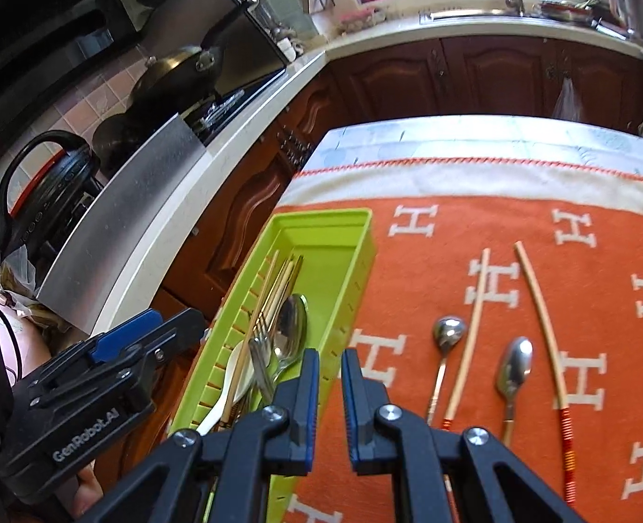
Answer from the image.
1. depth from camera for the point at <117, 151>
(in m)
0.658 m
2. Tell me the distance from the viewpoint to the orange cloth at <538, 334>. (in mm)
166 mm
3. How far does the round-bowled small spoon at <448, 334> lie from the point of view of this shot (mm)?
197 mm
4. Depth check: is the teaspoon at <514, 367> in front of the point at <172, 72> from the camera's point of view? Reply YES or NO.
YES
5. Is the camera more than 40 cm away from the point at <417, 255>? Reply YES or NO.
NO
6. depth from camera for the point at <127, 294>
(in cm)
27.1 cm
